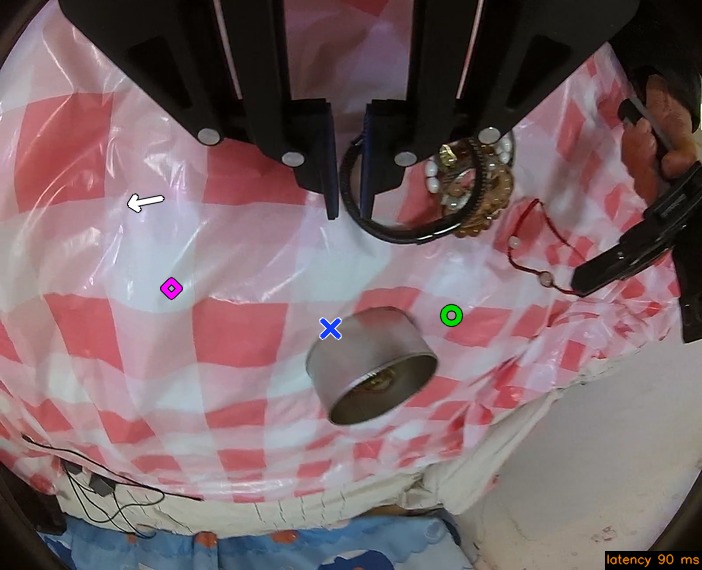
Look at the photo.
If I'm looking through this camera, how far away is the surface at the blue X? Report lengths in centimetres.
Depth: 19.4 cm.
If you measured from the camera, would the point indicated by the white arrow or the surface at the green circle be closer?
That's the point indicated by the white arrow.
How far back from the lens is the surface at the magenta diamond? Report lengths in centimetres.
It's 11.3 cm away.
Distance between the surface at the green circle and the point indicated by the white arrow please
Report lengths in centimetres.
Estimated: 25.0 cm.
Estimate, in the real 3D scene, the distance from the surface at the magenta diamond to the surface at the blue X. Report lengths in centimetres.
About 11.5 cm.
